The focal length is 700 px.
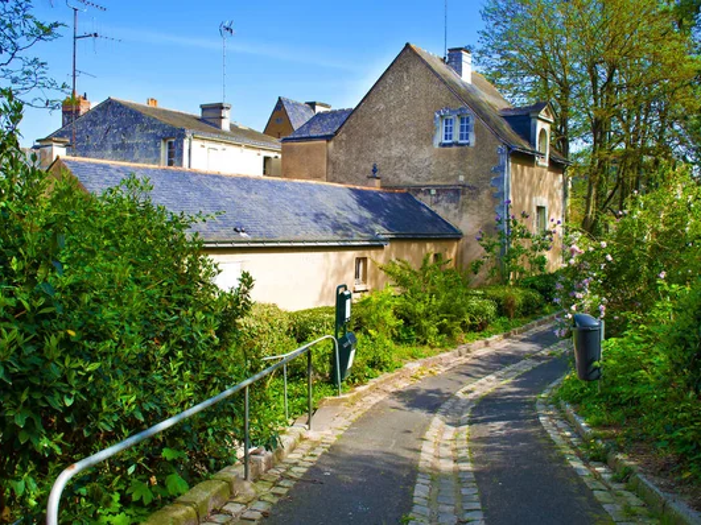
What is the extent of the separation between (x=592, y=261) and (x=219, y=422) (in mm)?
7288

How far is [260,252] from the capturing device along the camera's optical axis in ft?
58.2

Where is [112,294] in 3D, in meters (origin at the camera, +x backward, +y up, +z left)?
(-4.24, -0.20, 1.44)

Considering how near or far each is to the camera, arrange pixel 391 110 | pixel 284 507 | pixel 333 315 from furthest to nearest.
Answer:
pixel 391 110 > pixel 333 315 > pixel 284 507

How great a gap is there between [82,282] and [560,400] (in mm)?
7539

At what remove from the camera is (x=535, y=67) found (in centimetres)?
3082

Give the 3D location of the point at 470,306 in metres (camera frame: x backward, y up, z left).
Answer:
(-18.23, -1.15, -3.12)

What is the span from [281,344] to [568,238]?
5.09 metres

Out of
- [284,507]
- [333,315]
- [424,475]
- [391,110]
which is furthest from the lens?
[391,110]

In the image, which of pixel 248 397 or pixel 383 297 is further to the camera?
pixel 383 297

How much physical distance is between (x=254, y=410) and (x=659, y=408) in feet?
12.4

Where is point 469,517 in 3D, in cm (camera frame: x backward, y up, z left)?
(-563, -205, -95)

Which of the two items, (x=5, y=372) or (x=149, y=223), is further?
(x=149, y=223)

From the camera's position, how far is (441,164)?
26.3 metres

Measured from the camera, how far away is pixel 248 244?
17.1m

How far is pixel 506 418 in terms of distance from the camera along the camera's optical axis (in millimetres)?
9565

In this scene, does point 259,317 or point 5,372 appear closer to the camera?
point 5,372

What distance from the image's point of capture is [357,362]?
11.7 metres

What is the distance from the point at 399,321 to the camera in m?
15.5

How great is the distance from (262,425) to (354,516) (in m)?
1.22

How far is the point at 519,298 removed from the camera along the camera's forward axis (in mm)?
20977

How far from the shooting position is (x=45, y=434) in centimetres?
359

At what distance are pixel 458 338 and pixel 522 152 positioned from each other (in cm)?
1113
